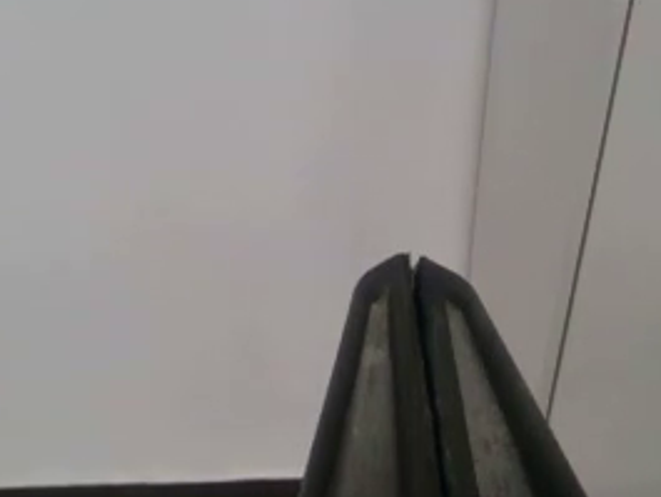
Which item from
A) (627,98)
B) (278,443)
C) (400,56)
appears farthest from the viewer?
(278,443)

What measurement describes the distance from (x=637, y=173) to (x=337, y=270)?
13.92 inches

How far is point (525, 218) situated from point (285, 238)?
9.67 inches

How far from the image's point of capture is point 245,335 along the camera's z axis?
76.6 centimetres

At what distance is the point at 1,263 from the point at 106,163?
0.139 metres

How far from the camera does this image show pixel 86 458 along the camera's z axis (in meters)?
0.833

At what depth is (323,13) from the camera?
0.626 m

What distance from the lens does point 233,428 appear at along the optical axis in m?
0.824

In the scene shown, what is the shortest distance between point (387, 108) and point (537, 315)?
0.784 feet

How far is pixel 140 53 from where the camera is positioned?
0.632 meters

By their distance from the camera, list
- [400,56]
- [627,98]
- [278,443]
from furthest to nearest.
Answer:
[278,443]
[400,56]
[627,98]

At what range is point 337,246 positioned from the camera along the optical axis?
2.359 feet

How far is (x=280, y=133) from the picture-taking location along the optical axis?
2.193 feet

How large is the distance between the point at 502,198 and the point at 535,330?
126 millimetres

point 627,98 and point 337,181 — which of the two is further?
point 337,181

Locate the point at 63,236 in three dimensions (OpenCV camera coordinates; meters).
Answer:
(-0.229, -0.009, 0.703)

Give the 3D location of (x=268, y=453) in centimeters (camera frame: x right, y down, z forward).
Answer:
(-6.6, 21.7, 84.2)

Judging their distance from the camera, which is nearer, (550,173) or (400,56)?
(550,173)

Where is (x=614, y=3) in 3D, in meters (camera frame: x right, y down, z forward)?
(0.128, -0.109, 0.370)

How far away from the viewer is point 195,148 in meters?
0.670

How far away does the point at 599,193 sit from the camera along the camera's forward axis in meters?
0.421

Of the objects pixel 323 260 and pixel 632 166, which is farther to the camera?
pixel 323 260
